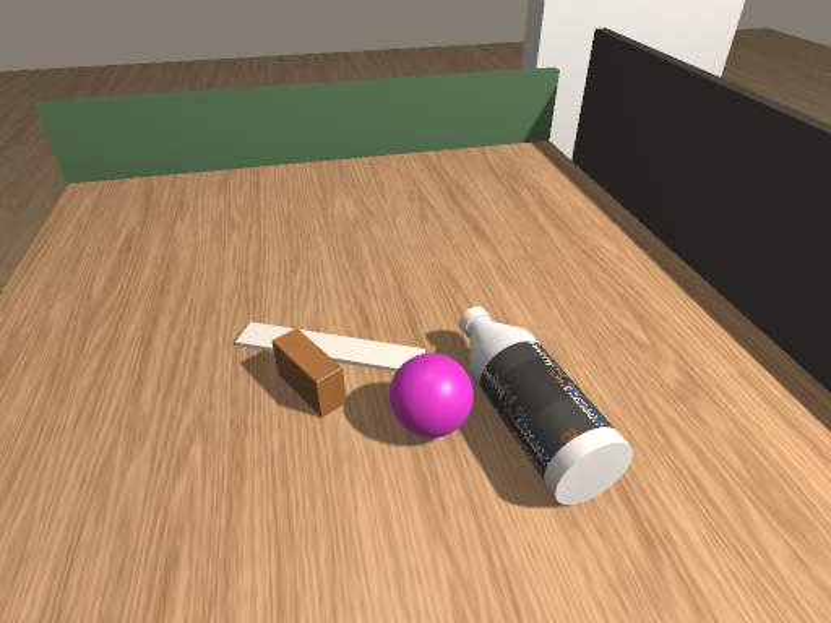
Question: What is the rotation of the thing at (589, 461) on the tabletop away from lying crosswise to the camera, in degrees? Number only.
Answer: 68

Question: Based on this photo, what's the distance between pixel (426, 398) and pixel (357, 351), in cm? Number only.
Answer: 14

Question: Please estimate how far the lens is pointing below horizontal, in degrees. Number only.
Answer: 38

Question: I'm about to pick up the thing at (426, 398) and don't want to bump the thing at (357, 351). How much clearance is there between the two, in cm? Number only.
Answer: 3

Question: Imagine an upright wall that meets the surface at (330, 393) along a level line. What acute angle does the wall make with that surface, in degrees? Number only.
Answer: 0

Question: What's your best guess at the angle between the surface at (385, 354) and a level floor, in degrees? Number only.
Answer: 0

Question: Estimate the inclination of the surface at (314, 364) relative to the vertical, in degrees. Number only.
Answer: 89

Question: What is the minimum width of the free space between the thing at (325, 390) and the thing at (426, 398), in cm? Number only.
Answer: 4

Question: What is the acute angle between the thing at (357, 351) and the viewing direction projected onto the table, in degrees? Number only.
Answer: 77

